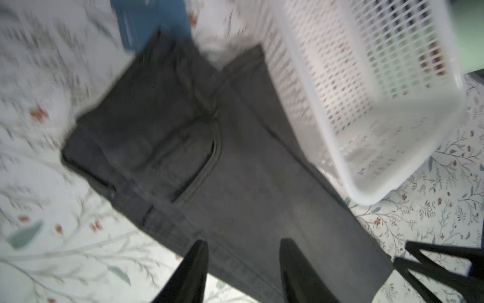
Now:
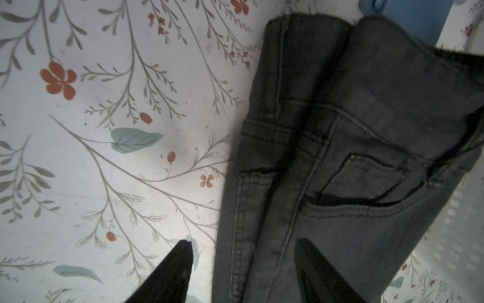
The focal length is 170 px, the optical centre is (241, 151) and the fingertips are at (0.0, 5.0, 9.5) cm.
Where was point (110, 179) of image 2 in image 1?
[27, 267]
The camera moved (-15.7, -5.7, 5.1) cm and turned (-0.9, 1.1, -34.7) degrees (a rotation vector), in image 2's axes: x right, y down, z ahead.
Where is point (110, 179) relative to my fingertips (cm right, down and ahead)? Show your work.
Match in image 1: (27, 267)
Lens distortion: small
Without the rotation = (27, 267) rotated by (0.9, -1.1, 34.7) degrees = (-9, 120)
Parallax in x = -9 - 110 = -119 px
Pixels from centre = -9 - 241 = -250 px
Depth = (focal length * move right - pixels from centre * move ahead) / parallax = (170 * (-15.7) - (-250) * 5.1) / (-119) = (-2669 - (-1275)) / (-119) = -1394 / (-119) = 11.7 cm
Right of the camera: about -9.1 cm
Down from the camera: about 1.8 cm
Offset = (right, down, depth) - fingertips = (-9.1, 1.8, 11.7) - (0.0, 5.0, 9.5) = (-9.1, -3.2, 2.2) cm
Between the fingers? no
